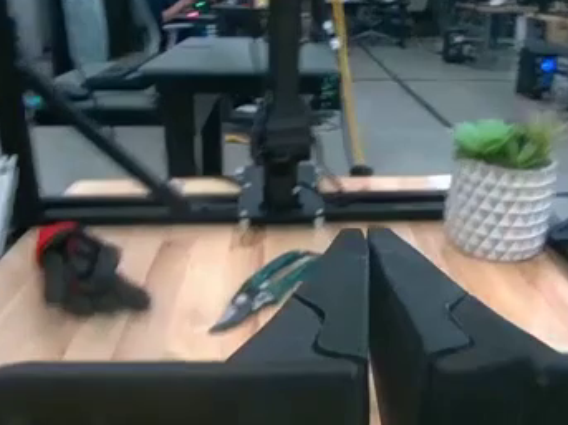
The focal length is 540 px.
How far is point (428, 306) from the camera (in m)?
0.07
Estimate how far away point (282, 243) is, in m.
0.73
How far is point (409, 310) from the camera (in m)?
0.07
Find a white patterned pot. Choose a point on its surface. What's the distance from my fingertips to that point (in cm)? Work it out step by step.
Where the fingertips would meet: pixel (365, 250), depth ≈ 10.9 cm
White patterned pot: pixel (500, 199), depth ≈ 65.8 cm
Forward = object depth − fingertip depth = 65.8 − 10.9 = 54.9 cm
Right of the fingertips ≈ 21.9 cm
Down from the fingertips ≈ 3.1 cm
Straight-line distance = √(forward² + right² + down²) = √(54.9² + 21.9² + 3.1²) = 59.2 cm
